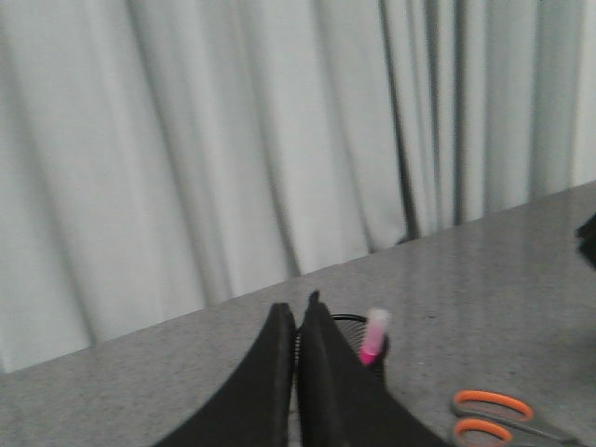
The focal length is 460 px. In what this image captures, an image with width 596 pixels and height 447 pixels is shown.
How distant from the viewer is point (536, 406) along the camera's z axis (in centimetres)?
42.5

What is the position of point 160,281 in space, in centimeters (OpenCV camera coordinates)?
(-19.5, 10.8, 65.0)

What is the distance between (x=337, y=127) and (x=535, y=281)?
357 mm

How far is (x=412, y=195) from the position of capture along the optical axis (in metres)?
0.831

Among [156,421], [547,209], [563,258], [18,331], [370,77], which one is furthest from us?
[547,209]

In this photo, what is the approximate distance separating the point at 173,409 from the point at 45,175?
332 millimetres

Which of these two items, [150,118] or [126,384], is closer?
[126,384]

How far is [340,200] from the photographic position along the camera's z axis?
29.18 inches

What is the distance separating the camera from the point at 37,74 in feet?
1.847

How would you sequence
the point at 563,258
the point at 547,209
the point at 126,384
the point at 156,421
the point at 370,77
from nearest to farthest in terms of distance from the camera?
the point at 156,421 → the point at 126,384 → the point at 563,258 → the point at 370,77 → the point at 547,209

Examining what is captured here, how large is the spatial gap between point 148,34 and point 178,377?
17.17 inches

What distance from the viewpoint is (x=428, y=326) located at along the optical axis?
566 mm

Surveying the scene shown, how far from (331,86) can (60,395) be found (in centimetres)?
54.6

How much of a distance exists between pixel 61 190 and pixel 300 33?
388mm

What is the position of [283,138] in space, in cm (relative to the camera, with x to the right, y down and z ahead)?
(-2.3, -10.1, 69.3)

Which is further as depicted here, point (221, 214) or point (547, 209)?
point (547, 209)

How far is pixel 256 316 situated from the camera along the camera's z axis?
2.108 feet

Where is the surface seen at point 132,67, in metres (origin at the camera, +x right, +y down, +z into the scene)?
(-0.207, -0.171, 0.576)

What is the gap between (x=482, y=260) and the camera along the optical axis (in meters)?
0.707

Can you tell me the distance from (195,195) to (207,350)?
222 millimetres

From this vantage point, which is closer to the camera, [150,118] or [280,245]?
[150,118]

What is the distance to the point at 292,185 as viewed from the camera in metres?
0.715

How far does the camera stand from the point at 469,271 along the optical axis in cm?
68.2
